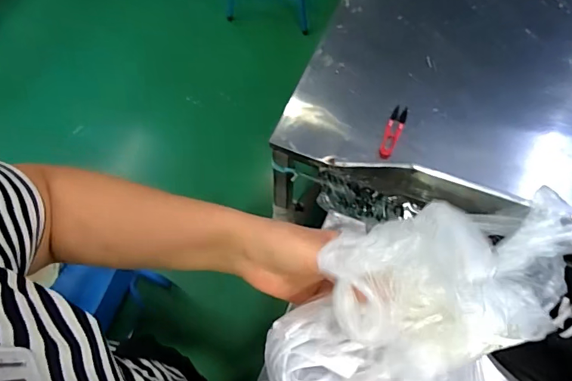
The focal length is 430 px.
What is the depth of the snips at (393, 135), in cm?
66.8
